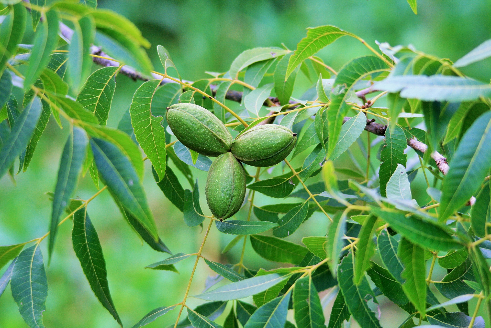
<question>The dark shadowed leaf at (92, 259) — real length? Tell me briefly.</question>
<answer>10.6 cm or so.</answer>
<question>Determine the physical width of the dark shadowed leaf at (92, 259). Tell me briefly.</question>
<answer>Looks like 2.1 cm.</answer>
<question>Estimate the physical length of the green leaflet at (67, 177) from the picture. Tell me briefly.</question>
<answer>Maybe 8.3 cm.</answer>
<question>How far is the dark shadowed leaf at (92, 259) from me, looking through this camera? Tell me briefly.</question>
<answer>It's roughly 42.3 cm from the lens.</answer>
